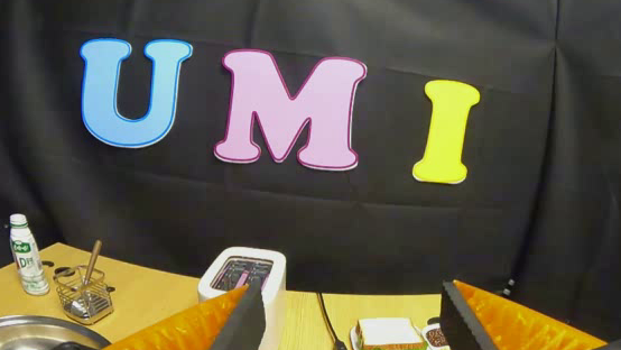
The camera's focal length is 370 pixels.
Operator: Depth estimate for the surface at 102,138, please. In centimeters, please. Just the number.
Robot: 85.7
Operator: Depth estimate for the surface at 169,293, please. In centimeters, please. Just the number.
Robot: 75.0
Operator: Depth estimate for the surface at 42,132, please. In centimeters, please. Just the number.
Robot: 79.7
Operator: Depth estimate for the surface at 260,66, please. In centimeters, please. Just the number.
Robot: 88.2
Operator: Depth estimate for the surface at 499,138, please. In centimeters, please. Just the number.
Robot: 92.1
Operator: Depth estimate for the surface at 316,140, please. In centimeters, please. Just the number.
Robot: 91.3
